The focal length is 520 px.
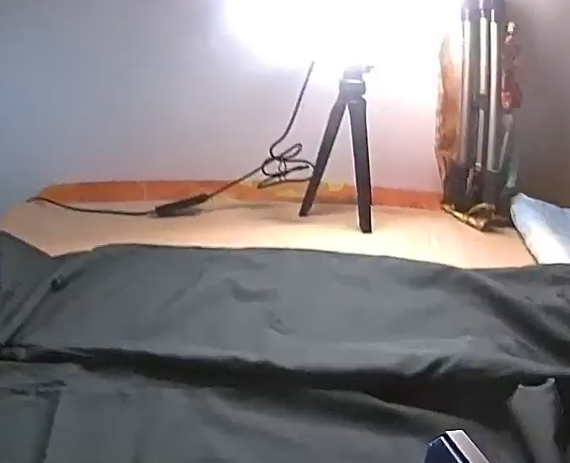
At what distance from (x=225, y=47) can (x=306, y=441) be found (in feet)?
1.67

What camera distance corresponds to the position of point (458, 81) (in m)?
0.60

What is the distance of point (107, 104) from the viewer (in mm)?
683

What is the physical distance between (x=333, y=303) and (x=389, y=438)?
161 millimetres

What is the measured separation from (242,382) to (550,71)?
583mm

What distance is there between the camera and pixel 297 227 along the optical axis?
23.57 inches

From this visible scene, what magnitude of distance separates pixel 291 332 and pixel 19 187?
0.56 metres

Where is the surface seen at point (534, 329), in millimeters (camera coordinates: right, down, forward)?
(220, 78, 407)

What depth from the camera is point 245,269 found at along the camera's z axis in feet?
1.66

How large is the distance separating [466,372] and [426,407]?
38 mm

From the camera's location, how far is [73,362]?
1.227ft

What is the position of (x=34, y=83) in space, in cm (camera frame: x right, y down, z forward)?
(-35.5, -22.4, 66.7)

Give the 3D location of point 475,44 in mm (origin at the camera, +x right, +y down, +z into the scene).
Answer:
(236, -227, 570)

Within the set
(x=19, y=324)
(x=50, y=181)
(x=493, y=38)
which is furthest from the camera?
(x=50, y=181)

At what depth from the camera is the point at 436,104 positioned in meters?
0.65

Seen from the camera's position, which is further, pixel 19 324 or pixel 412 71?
pixel 412 71

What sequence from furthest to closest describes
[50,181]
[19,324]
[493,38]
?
[50,181]
[493,38]
[19,324]

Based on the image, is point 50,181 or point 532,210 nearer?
point 532,210

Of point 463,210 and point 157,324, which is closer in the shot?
point 157,324

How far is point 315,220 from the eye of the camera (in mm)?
614

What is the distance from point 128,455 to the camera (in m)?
0.30

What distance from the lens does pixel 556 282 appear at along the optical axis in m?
0.46

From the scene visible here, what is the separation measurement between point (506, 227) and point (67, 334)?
52.1cm
